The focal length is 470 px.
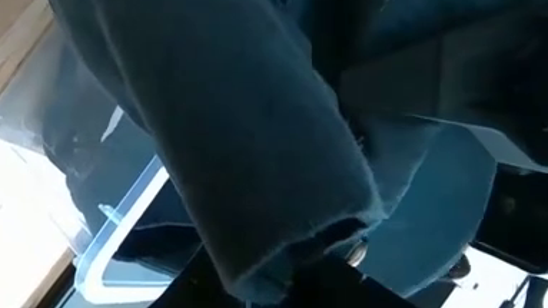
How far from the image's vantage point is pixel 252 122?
8.5 cm

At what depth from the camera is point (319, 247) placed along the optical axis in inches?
3.32

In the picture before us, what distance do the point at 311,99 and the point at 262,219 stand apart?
0.082ft

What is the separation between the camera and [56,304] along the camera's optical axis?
457mm

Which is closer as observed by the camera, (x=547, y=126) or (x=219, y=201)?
(x=219, y=201)

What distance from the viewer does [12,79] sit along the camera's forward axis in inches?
11.40

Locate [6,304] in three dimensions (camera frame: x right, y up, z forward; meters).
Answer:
(-0.252, -0.142, 0.408)

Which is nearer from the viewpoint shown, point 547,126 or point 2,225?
point 547,126

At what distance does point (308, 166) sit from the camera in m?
0.083

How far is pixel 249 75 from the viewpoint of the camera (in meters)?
0.088

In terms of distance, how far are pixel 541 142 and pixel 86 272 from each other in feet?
0.639

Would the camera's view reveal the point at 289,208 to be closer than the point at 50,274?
Yes

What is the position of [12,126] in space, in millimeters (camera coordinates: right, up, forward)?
(-184, 19, 306)

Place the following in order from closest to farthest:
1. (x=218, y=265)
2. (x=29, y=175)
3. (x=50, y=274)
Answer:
1. (x=218, y=265)
2. (x=29, y=175)
3. (x=50, y=274)

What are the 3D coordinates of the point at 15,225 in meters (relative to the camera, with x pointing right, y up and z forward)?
(-0.219, -0.061, 0.368)

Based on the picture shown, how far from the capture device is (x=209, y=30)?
3.53 inches

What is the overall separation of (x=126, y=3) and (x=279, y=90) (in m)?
0.035

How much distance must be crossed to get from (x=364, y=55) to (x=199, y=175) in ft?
0.321

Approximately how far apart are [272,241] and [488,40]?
0.116 meters

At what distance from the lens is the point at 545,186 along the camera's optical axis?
19.1cm

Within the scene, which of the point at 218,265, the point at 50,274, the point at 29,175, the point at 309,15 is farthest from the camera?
the point at 50,274

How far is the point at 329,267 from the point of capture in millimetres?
79

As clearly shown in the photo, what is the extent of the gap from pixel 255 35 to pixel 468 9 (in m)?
0.102
